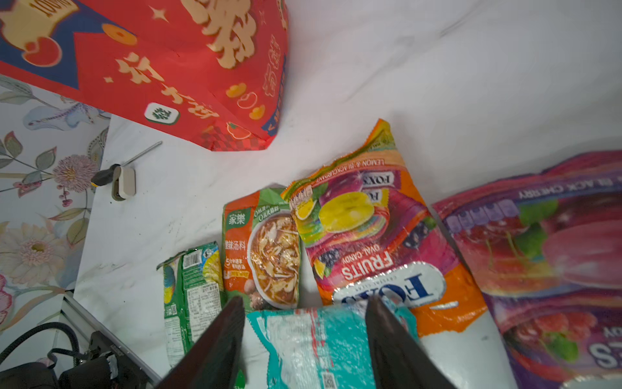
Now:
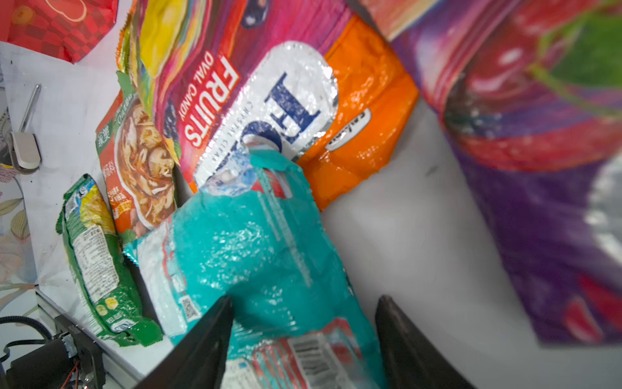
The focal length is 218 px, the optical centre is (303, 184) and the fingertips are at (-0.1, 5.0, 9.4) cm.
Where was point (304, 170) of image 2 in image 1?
[415, 317]
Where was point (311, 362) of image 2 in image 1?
out of view
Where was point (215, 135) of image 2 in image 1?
[364, 280]
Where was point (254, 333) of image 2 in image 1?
out of view
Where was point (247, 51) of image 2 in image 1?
[402, 256]
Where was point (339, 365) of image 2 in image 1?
out of view
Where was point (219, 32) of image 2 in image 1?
[388, 241]
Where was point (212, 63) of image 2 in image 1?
[378, 250]
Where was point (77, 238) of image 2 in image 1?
[196, 287]
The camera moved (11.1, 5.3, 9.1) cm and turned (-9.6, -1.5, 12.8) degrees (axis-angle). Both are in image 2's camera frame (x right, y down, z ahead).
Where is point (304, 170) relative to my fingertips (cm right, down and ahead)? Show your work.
In image 1: (415, 317)
Lens distortion: small
With the camera's turn undone = (415, 317) rotated by (9.6, 1.5, -12.8) degrees = (435, 247)
Disparity in x = 435 - 304 = 131 px
Pixels from centre = 435 - 303 = 132 px
Depth = (focal length × move right - pixels from centre × move ahead) / disparity = (218 × 11.1 - 132 × 9.1) / 131 = (2419.8 - 1201.2) / 131 = 1218.6 / 131 = 9.3 cm
Right of the camera = (x - centre x) × depth / focal length = (304 - 303) × 9.3 / 218 = 0.0 cm
Down from the camera = (y - centre y) × depth / focal length = (170 - 184) × 9.3 / 218 = -0.6 cm
Offset = (right, down, depth) - fingertips = (0.0, -0.6, 9.3) - (-0.1, 5.0, 9.4) = (0.1, -5.6, -0.1) cm
If I closed now, would that point be between the fingertips? no
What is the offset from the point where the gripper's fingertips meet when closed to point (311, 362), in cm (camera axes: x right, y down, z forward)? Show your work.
In image 1: out of view, so can't triangulate
Depth ≈ 8.1 cm
Right of the camera ≈ 0.3 cm
Down from the camera ≈ 6.2 cm
Offset = (right, down, depth) - fingertips = (0.3, 6.2, 8.1) - (-0.1, 5.0, 9.4) = (0.4, 1.2, -1.3) cm
If I closed now, would that point be between the fingertips? yes
